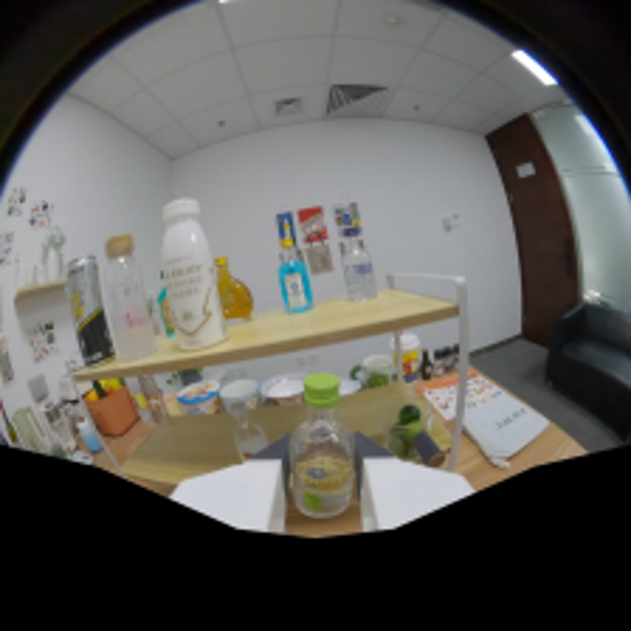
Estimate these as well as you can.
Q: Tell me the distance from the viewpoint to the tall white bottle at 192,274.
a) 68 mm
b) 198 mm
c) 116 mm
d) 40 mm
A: b)
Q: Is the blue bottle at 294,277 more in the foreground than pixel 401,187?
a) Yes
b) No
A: a)
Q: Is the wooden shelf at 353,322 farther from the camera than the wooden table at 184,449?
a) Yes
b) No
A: b)
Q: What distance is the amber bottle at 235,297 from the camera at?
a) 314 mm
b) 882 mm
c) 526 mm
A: a)
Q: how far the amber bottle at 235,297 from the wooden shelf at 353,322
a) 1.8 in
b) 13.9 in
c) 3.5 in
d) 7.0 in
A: d)
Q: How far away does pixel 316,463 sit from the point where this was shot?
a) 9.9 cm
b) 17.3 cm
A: a)
